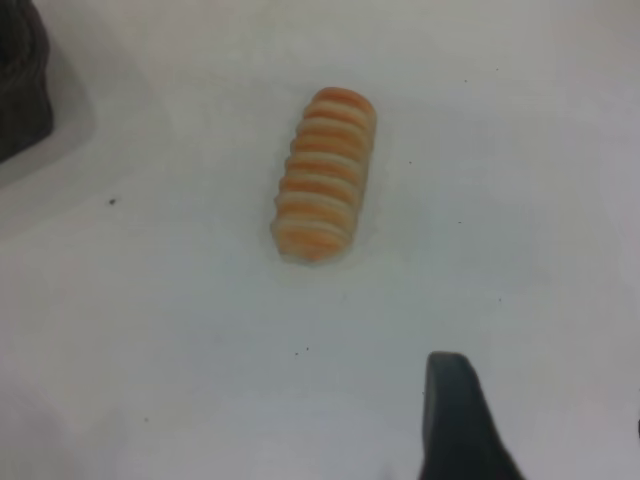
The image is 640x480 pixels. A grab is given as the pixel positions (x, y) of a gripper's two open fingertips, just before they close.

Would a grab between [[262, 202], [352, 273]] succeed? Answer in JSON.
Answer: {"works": false, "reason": "off_balance"}

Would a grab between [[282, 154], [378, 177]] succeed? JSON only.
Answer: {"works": true}

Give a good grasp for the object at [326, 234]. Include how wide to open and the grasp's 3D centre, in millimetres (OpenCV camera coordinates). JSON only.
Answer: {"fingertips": [[273, 167], [378, 189]], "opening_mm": 85, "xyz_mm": [9, -53, 478]}

